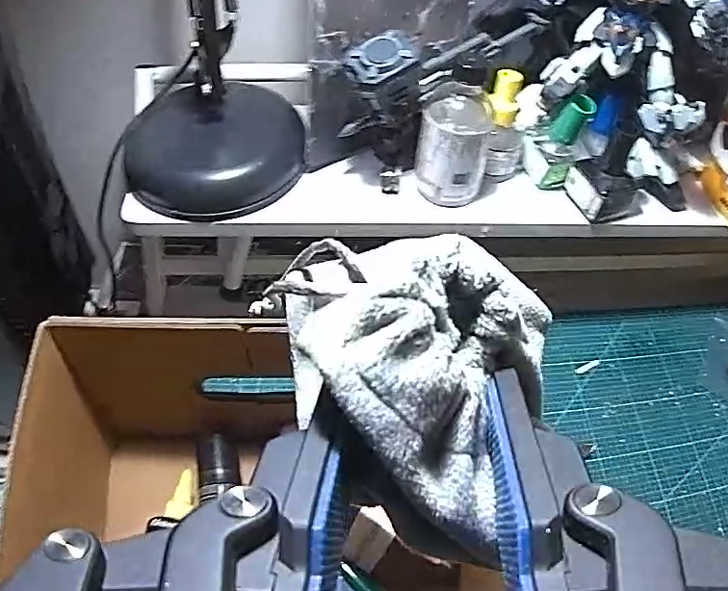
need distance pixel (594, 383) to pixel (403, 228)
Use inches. Approximately 9.5 inches.
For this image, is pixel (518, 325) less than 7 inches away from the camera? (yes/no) Yes
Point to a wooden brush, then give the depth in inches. I don't see a wooden brush.
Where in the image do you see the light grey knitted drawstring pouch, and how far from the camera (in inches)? (414, 323), 4.0 inches
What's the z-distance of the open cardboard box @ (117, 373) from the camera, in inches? Looks like 15.2 inches.
